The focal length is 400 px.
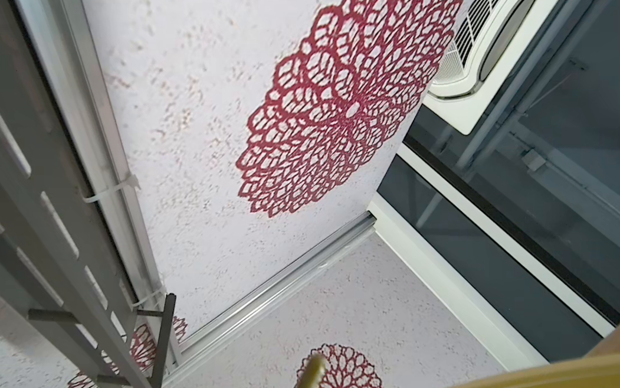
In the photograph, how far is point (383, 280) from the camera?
2.931ft

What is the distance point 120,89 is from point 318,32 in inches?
7.82

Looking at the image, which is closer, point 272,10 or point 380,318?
point 272,10

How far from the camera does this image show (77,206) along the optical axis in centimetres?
27.4

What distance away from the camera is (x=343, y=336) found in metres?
0.808

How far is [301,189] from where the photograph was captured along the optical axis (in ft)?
2.035

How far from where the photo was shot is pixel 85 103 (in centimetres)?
23.5

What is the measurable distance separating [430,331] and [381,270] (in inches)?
5.88

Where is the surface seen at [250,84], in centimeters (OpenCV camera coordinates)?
(-6.0, -9.9, 37.7)

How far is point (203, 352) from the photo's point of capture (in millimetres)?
732

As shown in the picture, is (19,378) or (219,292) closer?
(19,378)

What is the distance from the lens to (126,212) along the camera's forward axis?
333 mm

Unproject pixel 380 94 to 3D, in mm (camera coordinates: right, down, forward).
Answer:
(96, -133, 576)

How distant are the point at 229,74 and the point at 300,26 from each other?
8.0 cm

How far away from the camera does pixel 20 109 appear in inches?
7.54

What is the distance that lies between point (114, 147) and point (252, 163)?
21.3 cm

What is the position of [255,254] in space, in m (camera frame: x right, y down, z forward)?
(-0.099, 0.098, 0.683)

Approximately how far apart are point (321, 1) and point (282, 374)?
620 mm

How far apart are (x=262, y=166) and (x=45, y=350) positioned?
337 mm

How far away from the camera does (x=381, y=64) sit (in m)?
0.518

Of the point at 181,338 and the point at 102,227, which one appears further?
the point at 181,338

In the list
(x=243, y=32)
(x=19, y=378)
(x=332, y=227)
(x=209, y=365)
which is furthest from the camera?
(x=332, y=227)

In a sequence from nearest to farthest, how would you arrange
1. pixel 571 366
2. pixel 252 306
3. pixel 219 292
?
pixel 571 366, pixel 219 292, pixel 252 306
